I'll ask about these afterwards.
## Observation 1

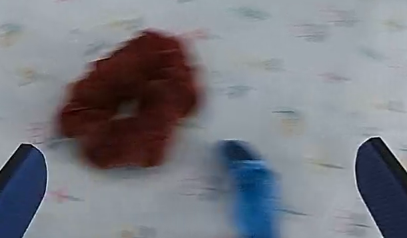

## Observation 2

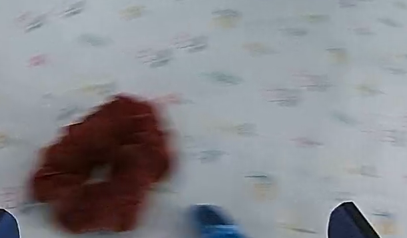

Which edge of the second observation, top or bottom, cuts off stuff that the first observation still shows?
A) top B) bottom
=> B
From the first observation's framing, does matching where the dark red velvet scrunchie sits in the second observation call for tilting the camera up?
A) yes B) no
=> A
